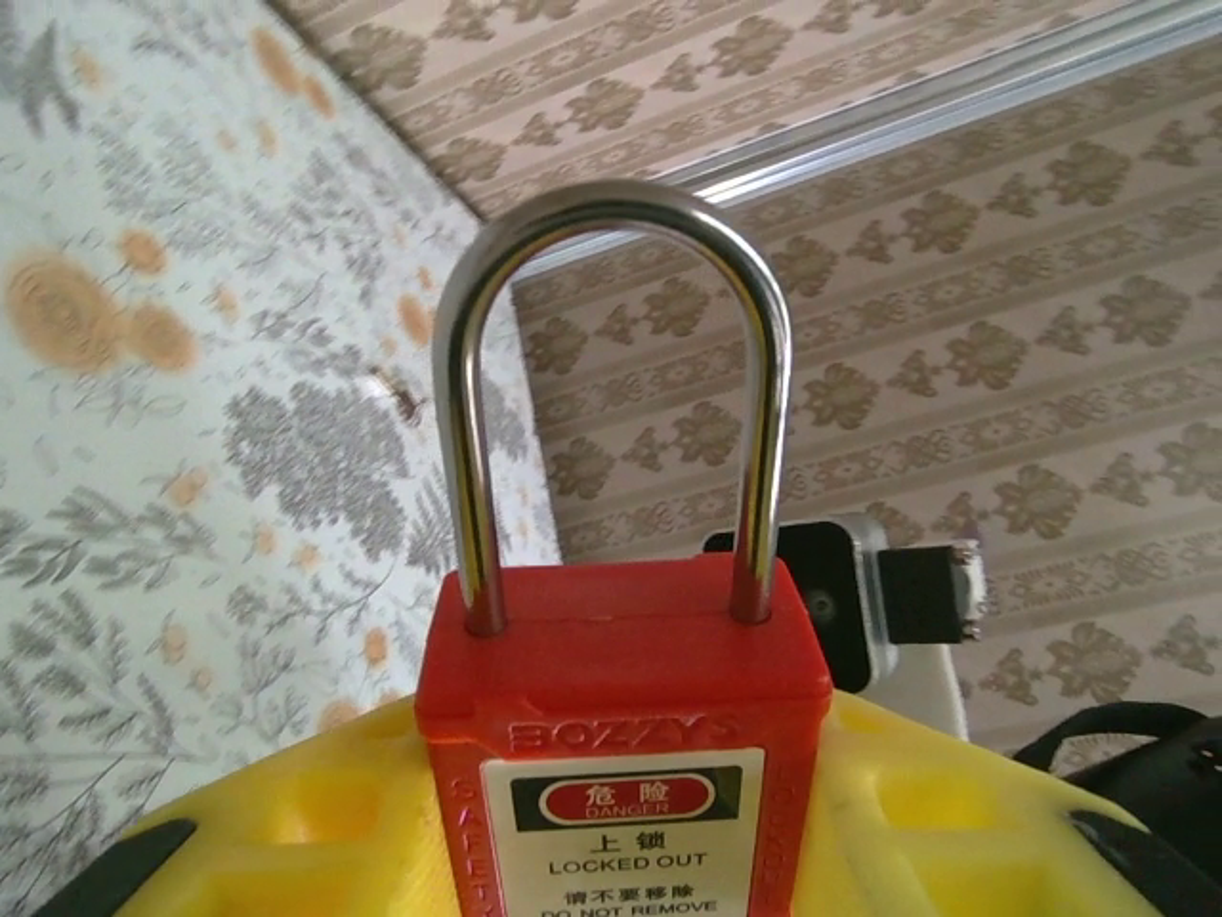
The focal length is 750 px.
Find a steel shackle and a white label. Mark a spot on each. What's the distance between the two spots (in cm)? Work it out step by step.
Steel shackle: at (558, 214), depth: about 6.0 cm
White label: at (646, 835), depth: about 7.3 cm
Offset across the image: about 5.7 cm
Depth offset = 7.3 - 6.0 = 1.3 cm
Total distance = sqrt(offset across the image^2 + depth offset^2) = sqrt(5.7^2 + 1.3^2) = 5.8 cm
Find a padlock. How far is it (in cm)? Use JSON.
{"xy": [621, 715], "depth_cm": 6.6}
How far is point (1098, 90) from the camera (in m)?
0.699
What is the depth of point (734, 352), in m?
0.760
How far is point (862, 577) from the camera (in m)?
0.173
